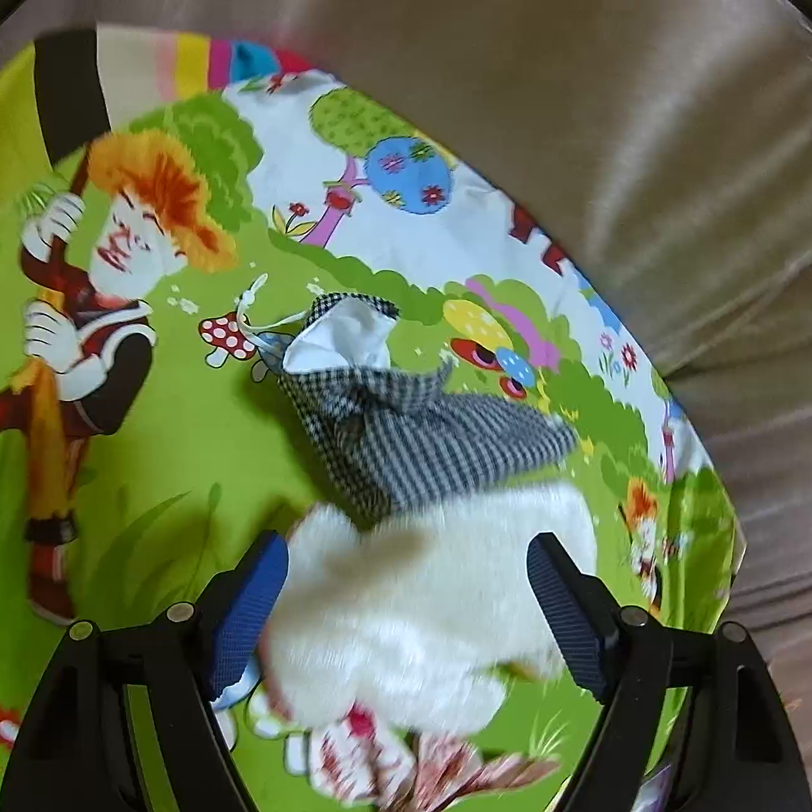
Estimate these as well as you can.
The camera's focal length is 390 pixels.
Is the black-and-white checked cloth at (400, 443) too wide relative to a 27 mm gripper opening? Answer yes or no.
yes
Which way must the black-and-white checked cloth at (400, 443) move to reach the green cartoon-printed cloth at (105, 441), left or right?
left
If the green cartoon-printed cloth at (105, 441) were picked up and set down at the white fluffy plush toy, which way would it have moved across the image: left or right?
right
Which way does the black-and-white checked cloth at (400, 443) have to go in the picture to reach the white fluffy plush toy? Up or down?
down
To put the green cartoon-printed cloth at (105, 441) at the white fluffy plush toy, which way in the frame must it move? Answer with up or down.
down
